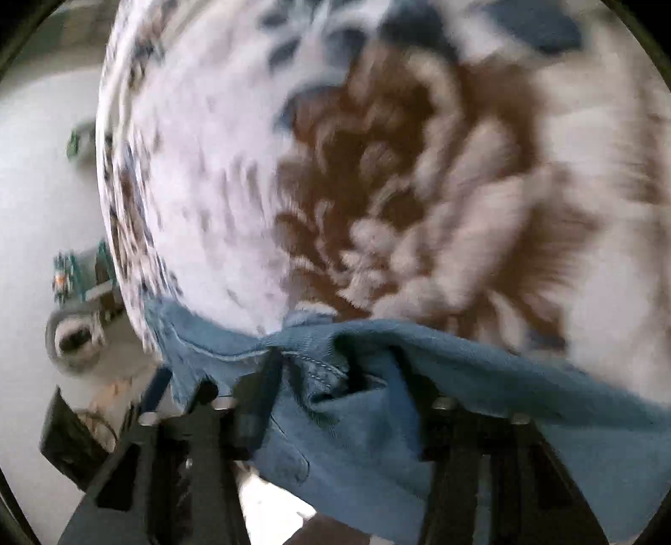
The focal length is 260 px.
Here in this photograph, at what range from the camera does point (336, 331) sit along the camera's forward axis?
11.0 centimetres

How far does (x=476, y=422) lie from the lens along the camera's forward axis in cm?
5.9

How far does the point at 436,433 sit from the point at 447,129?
0.09 m

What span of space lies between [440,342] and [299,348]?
67mm

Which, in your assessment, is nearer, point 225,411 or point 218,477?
point 218,477

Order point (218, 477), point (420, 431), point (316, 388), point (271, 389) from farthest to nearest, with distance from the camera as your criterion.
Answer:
point (316, 388) → point (271, 389) → point (420, 431) → point (218, 477)

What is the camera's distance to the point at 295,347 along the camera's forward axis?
12.3cm

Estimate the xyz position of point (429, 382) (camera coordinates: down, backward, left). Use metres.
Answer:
(0.038, -0.081, -0.033)

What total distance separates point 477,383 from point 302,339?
8.1cm

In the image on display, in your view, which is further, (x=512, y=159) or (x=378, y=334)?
(x=378, y=334)

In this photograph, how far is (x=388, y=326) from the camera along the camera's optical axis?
0.10m

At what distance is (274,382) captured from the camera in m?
0.10

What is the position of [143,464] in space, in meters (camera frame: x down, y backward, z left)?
(0.051, -0.041, 0.052)

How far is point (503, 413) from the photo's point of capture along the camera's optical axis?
7.7 cm

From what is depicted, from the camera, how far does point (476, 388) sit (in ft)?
0.27

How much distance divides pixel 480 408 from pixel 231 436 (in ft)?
0.30

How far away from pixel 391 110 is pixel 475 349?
0.291 feet

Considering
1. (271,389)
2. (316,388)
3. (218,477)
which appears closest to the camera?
(218,477)

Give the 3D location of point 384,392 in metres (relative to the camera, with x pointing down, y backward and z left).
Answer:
(0.053, -0.105, -0.022)

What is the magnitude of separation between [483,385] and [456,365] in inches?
0.55

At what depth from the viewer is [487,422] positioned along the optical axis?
0.06 metres

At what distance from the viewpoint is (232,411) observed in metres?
0.07

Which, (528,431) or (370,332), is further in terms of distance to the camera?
(370,332)
